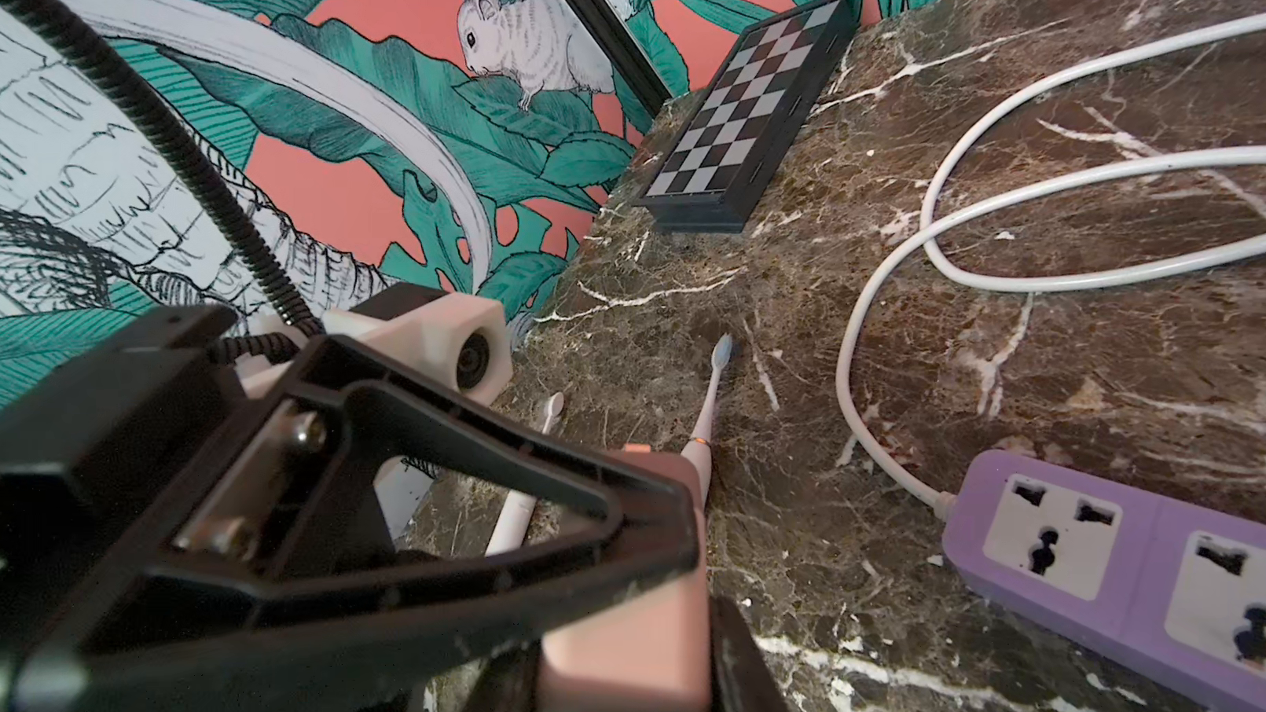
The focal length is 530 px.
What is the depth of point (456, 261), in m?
0.631
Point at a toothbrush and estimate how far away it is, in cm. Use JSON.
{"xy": [699, 439], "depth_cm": 34.1}
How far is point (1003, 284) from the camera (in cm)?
27.7
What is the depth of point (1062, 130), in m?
0.314
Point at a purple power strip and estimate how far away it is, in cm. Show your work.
Pixel: (1229, 607)
Opposite edges: (1147, 675), (1224, 515)
Apparent size = sqrt((1224 - 1147)**2 + (675 - 515)**2) = 178 px
Real size ~ 5.3 cm
Depth = focal length * real size / apparent size = 530 * 5.3 / 178 = 15.8 cm
